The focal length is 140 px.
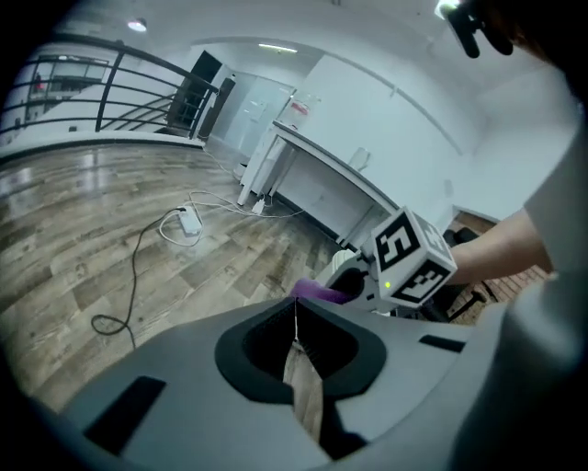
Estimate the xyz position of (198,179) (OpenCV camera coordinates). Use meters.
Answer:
(-0.893, -0.479, 1.120)

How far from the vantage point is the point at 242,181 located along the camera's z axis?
1.562 meters

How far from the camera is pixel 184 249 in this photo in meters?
0.557

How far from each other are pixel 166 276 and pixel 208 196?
0.769 metres

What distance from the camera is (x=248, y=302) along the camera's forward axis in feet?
1.826

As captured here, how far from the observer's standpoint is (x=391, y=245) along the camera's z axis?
13.0cm

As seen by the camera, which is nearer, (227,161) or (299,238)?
(299,238)

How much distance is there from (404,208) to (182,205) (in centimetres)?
106.1

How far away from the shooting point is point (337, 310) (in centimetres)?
8.1

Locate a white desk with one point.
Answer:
(322, 165)

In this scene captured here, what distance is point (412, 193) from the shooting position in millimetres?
1378

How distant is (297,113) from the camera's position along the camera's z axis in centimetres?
121.8

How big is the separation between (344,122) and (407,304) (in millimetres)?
1873

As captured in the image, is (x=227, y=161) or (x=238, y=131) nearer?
(x=227, y=161)

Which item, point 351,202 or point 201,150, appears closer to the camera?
point 351,202

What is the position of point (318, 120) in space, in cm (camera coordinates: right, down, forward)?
(29.0, -130.4, 139.0)

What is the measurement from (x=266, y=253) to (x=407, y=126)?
2.098m

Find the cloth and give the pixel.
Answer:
(318,291)

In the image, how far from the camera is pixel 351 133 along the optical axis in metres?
1.362
